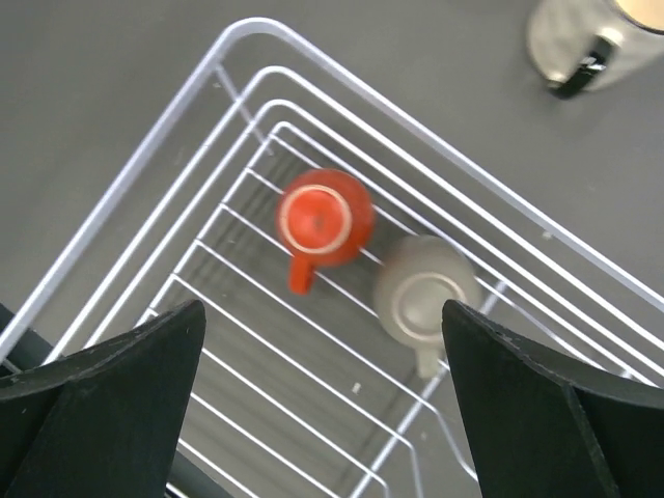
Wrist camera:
Does the cup need to move down or up in the image so that it reaches the handle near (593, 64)?
Options: down | up
up
The gripper should back off from the cup; which way should it move sideways?
Options: left | right
left
is the handle on the left or right of the robot's hand in this shot?
Options: left | right
right
Assess: does a 23 cm forward motion of the gripper take the fingertips past the handle?
Options: Yes | No
Yes
